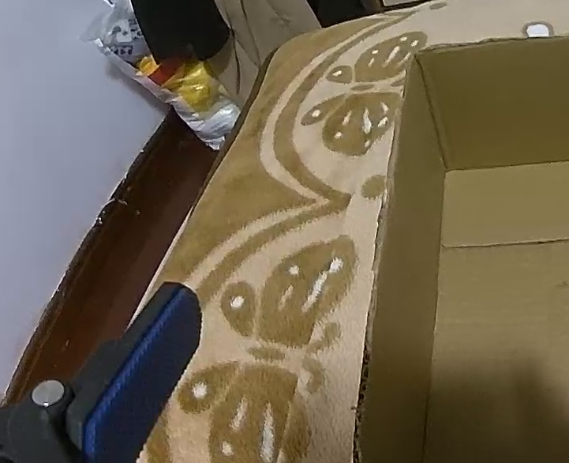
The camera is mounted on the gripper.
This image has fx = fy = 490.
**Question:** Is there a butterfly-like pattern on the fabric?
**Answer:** Yes, there is.

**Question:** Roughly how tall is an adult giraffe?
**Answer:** About 5 metres

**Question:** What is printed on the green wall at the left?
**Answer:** The wall at the left is a plain pale white or lavender, not green, and nothing is printed on it.

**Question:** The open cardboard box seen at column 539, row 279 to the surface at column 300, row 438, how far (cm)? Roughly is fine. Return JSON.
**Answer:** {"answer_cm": 18}

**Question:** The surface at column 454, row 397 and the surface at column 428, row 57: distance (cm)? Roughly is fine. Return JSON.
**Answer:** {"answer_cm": 20}

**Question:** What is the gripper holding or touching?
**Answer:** The visible gripper finger doesn't appear to be holding anything.

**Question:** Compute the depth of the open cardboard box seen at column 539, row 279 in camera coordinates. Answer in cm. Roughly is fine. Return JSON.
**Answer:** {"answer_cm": 27}

